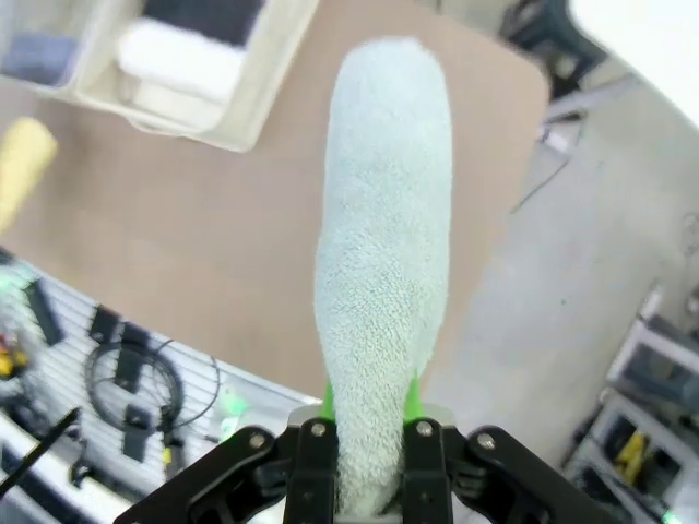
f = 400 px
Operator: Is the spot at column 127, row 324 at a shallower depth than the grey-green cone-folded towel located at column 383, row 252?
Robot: No.
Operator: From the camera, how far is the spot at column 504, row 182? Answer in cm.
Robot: About 52.5 centimeters.
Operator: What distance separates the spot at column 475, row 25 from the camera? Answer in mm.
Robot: About 1307 millimeters.
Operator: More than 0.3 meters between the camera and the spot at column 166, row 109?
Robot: Yes.
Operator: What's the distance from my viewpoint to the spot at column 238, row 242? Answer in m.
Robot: About 0.532 meters.
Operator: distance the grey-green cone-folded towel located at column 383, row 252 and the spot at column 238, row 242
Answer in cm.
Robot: About 43.8 centimeters.
